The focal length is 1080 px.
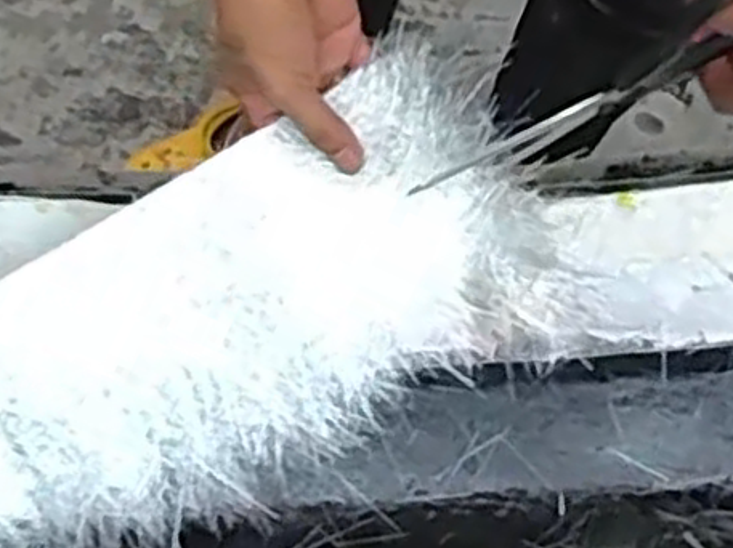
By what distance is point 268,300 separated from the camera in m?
0.583

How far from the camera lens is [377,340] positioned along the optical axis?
0.581 metres

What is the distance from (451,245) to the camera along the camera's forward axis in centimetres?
57.2

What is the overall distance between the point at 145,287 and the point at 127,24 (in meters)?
0.599

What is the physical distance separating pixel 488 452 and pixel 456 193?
206mm

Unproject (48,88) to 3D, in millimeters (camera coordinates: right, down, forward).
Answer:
(-316, -185, 1061)

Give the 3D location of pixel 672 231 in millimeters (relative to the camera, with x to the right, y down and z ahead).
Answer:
(191, -27, 684)

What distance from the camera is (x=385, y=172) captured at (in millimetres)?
574

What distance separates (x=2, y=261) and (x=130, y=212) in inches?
3.50

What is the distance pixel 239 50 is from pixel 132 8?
0.631m

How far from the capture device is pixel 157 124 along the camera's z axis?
3.443 ft

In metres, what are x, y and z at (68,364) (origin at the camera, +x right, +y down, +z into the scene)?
(-0.164, 0.049, 0.589)

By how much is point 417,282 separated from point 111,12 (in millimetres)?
661

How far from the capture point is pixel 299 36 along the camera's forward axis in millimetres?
517

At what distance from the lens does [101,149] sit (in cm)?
103.1

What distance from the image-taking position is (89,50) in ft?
3.555

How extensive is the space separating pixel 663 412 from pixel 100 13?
0.708 metres

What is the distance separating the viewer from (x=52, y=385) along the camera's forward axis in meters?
0.591
